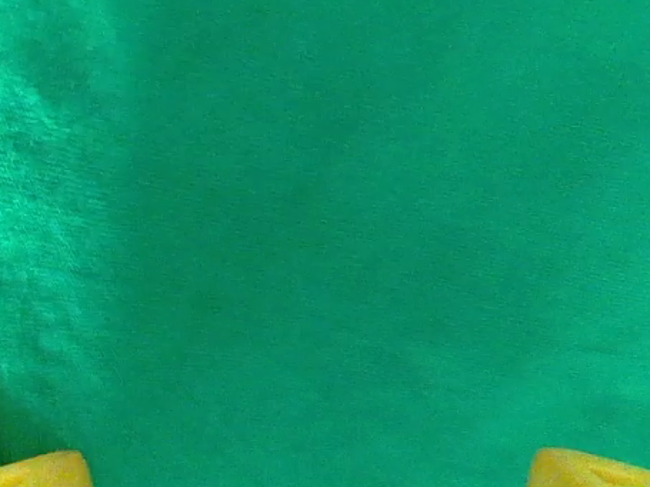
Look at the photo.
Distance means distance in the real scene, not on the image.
[INFO] range the point at [402, 42] to the point at [633, 216]: 5.0 centimetres
[INFO] line length the point at [270, 10] to the point at [232, 14]: 0.6 centimetres
[INFO] the point at [609, 323] depth (from camera): 10.4 centimetres
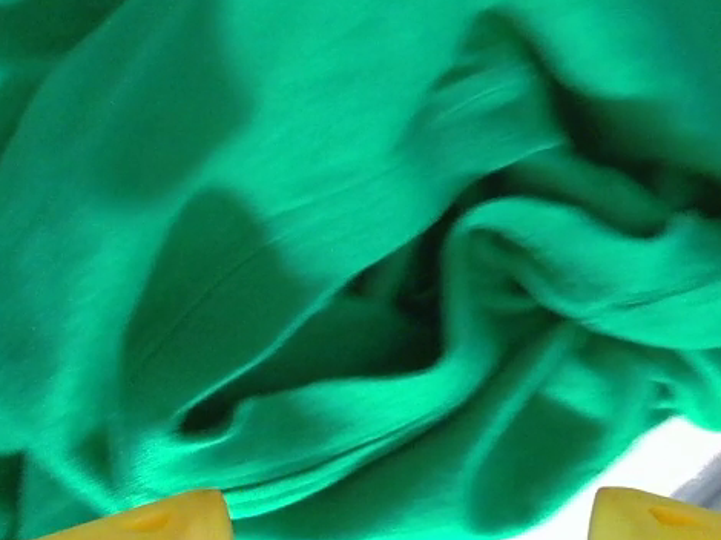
[INFO] range the point at [247, 52] to the point at [240, 528]: 10.8 centimetres
[INFO] line length the point at [433, 410] to the point at [283, 174]: 7.0 centimetres
[INFO] the point at [283, 174] depth (from camera): 13.0 centimetres
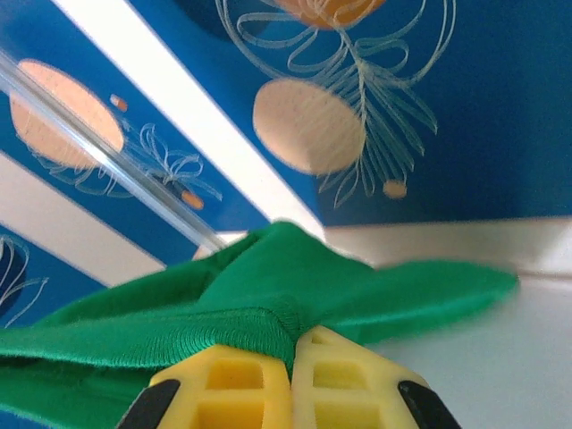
[INFO] range the point at [514, 34] to the point at [59, 285]: 84.0 centimetres
[INFO] line length the point at [218, 164] to the point at [96, 228]: 33.9 centimetres
[INFO] the point at [96, 228] depth (from camera): 77.6 centimetres
